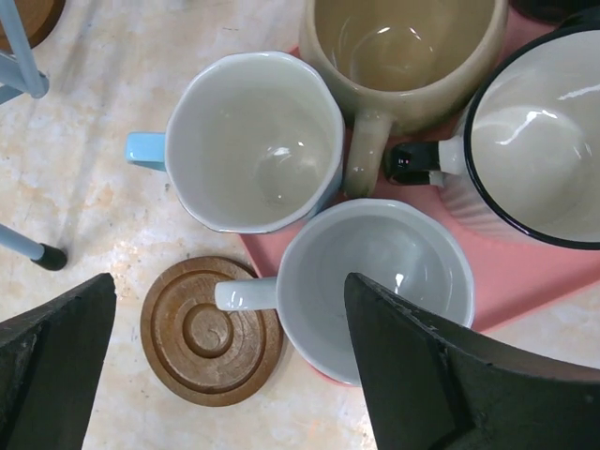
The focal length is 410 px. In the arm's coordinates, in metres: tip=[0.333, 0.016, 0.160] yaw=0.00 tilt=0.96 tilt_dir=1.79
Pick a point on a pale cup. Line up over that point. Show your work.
Pale cup: pixel (331, 264)
Where the gripper would land: (269, 274)
Offset right in the image: about 0.029 m
Offset up in the image: about 0.004 m
Image right, in the arm's axes = (cos(yaw), sin(yaw)) = (cos(0.00), sin(0.00)) = (1.000, 0.000)
Image up, in the arm's axes = (-sin(yaw), cos(yaw)) = (0.000, 1.000)
Move = offset right * image right + offset up * image up = 0.029 * (1.000, 0.000) + 0.004 * (0.000, 1.000) = (0.029, 0.004) m
New position = tip + move = (0.333, 0.016) + (0.029, 0.004) = (0.362, 0.020) m
Distance to move = sqrt(0.029^2 + 0.004^2) = 0.029 m
Lined up before moving (within 0.02 m)? 0.029 >= 0.02, so no
